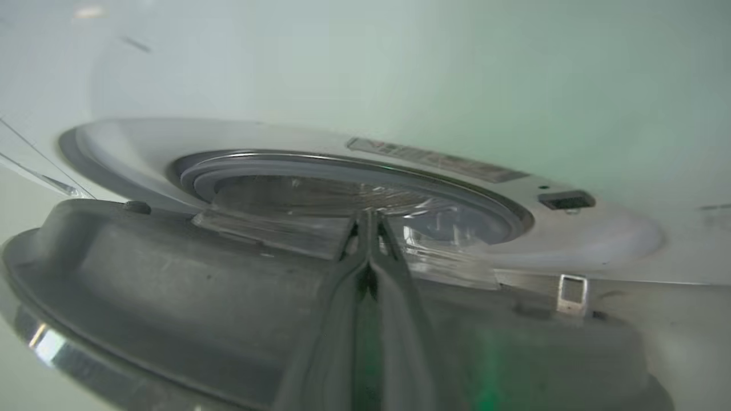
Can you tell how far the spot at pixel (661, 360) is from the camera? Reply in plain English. Around 415 mm.
